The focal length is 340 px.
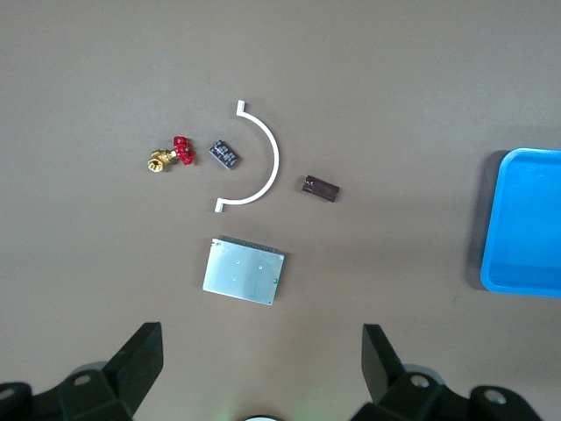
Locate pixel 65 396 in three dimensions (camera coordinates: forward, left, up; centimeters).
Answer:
(9.8, 6.3, -5.3)

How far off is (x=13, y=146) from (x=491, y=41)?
0.866 m

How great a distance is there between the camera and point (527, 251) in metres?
0.638

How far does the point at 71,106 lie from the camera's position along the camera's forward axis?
1.963ft

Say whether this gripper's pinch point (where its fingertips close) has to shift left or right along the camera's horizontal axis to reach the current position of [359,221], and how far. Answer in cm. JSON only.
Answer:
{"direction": "right", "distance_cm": 15.3}

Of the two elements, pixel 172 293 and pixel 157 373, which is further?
pixel 172 293

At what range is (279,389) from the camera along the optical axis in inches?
27.12

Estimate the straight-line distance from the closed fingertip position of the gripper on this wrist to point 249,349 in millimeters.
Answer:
553

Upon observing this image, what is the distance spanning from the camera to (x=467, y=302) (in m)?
0.658

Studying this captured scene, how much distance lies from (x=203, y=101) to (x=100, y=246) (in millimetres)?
336

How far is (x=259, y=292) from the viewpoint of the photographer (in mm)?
615

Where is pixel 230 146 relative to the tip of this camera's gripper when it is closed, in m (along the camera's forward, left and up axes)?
(0.446, 0.084, 0.183)

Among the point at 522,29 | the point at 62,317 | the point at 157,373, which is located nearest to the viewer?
the point at 157,373

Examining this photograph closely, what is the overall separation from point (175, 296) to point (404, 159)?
0.502 m

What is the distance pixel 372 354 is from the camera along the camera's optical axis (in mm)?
132

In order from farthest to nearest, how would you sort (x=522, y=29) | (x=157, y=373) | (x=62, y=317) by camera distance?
(x=62, y=317) > (x=522, y=29) > (x=157, y=373)

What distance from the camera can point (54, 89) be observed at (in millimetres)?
594

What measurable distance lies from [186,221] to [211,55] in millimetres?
297

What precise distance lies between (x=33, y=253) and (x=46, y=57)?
35.8cm

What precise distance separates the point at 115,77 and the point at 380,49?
465 mm

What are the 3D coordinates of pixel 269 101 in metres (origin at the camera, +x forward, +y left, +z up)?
(0.597, 0.024, 0.199)

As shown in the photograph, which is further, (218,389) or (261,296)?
(218,389)

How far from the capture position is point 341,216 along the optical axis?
631 mm

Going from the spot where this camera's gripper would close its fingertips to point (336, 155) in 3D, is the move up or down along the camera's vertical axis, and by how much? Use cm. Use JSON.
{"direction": "up", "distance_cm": 16.8}

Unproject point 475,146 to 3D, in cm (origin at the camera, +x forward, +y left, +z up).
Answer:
(61.0, -34.8, 12.2)

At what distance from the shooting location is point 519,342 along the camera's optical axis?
2.205ft

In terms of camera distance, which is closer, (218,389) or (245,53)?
(245,53)
